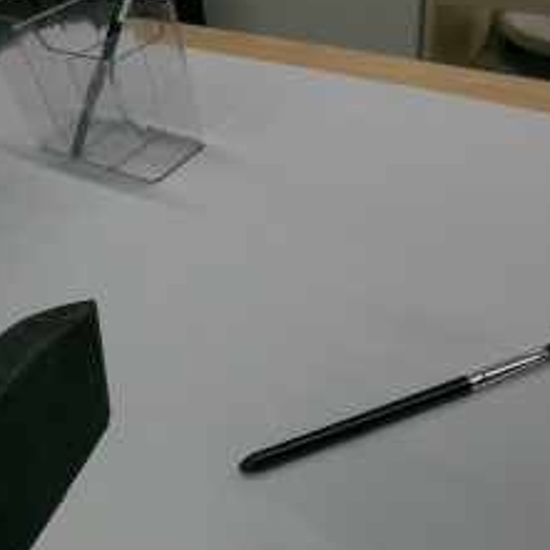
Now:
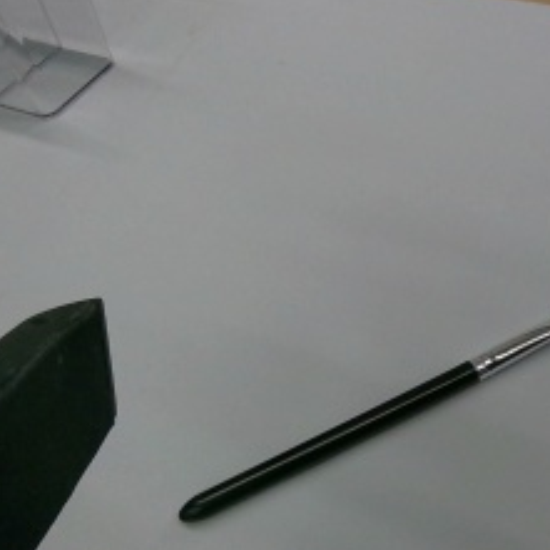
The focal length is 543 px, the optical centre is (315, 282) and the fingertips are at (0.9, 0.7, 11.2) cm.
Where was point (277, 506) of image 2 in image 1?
[314, 467]
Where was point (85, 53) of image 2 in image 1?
[184, 136]
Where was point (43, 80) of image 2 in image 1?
[151, 155]
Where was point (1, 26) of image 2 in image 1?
[126, 112]
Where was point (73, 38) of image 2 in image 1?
[176, 125]
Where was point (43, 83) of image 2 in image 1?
[151, 157]
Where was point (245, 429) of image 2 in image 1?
[292, 411]
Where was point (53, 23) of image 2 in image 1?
[162, 113]
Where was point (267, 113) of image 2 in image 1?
[322, 188]
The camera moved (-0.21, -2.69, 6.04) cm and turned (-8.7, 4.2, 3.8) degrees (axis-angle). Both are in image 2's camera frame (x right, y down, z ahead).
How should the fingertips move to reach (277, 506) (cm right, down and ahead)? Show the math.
In image 1: (314, 467)
Lens distortion: small
Corrected for the turn = (314, 467) rotated by (8.7, -4.2, -3.8) degrees = (284, 380)
Parallax in y = 380 - 506 = -126 px
Pixels from centre = 380 - 282 = 98 px
Depth = (focal length * move down - pixels from centre * move ahead) / parallax = (543 * (-2.69) - 98 * 6.04) / (-126) = (-1460.67 - 591.92) / (-126) = -2052.59 / (-126) = 16.3 cm
Right of the camera = (x - centre x) * depth / focal length = (277 - 315) * 16.3 / 543 = -1.1 cm
Down from the camera = (y - centre y) * depth / focal length = (506 - 282) * 16.3 / 543 = 6.7 cm
From the fingertips = (right, down, depth) - fingertips = (-1.1, 6.7, 16.3) - (0.9, 0.7, 11.2) = (-2.0, 6.0, 5.1) cm
Between the fingers? no
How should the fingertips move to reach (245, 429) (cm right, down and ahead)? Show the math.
In image 1: (292, 411)
Lens distortion: small
Corrected for the turn = (292, 411) rotated by (8.7, -4.2, -3.8) degrees = (259, 329)
Parallax in y = 329 - 429 = -100 px
Pixels from centre = 329 - 282 = 47 px
Depth = (focal length * move down - pixels from centre * move ahead) / parallax = (543 * (-2.69) - 47 * 6.04) / (-100) = (-1460.67 - 283.88) / (-100) = -1744.55 / (-100) = 17.4 cm
Right of the camera = (x - centre x) * depth / focal length = (245 - 315) * 17.4 / 543 = -2.2 cm
Down from the camera = (y - centre y) * depth / focal length = (429 - 282) * 17.4 / 543 = 4.7 cm
From the fingertips = (right, down, depth) - fingertips = (-2.2, 4.7, 17.4) - (0.9, 0.7, 11.2) = (-3.1, 4.0, 6.2) cm
Between the fingers? no
